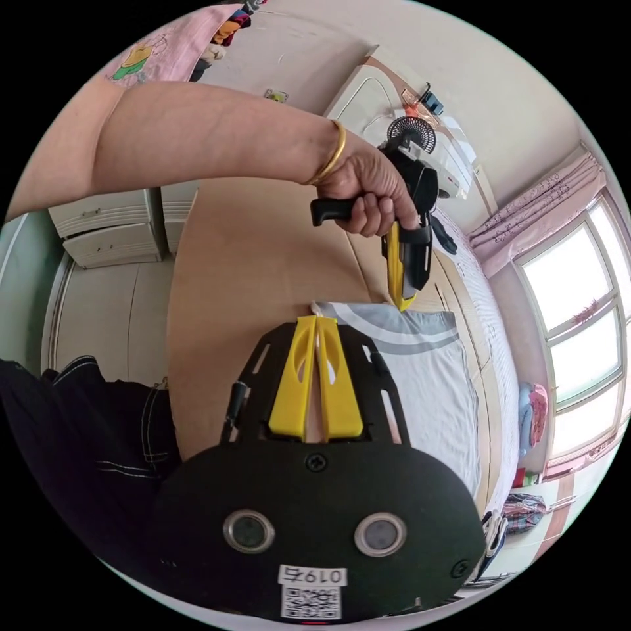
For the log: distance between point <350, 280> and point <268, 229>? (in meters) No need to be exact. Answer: 0.19m.
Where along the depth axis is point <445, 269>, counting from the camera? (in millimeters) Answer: 780mm.
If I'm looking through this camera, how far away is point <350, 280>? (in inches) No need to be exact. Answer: 14in.
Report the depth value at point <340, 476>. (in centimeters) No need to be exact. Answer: 4cm.
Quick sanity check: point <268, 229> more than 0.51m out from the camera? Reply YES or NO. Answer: NO.
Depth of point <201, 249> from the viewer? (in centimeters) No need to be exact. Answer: 24cm.
